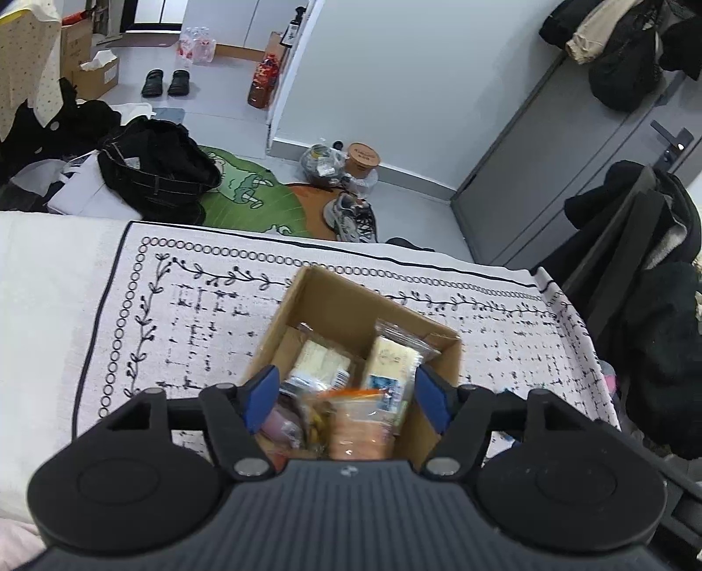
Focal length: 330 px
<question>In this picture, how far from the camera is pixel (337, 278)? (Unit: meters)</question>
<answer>Close to 0.271 m.</answer>
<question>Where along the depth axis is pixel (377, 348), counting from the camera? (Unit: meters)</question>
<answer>Depth: 0.281 m.</answer>
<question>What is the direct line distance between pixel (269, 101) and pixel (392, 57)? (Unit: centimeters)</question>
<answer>Best guess: 67.9 cm.</answer>
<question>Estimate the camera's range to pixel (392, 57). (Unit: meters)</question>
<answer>0.944 m or so.</answer>
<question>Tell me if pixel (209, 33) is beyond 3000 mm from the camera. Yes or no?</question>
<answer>No</answer>
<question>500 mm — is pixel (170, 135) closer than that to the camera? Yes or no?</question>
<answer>No</answer>
